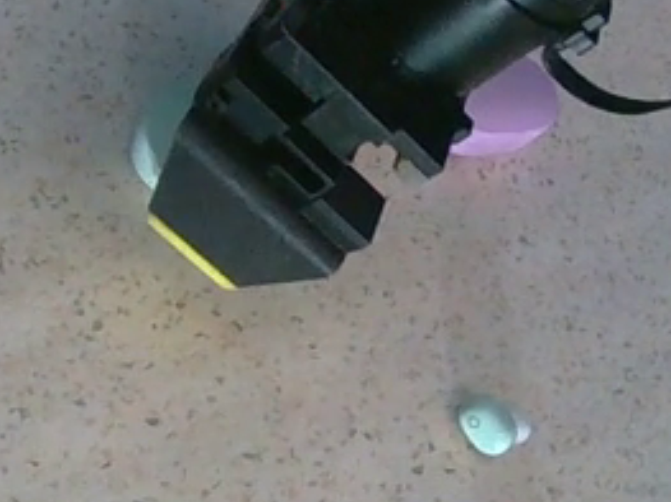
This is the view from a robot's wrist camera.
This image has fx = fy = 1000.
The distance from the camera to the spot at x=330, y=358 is 13.6 in.
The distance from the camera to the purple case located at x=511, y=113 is 15.6 in.
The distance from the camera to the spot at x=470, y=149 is 15.7 in.
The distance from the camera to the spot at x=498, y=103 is 15.6 in.
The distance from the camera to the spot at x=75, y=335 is 12.3 in.
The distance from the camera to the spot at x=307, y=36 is 9.8 in.
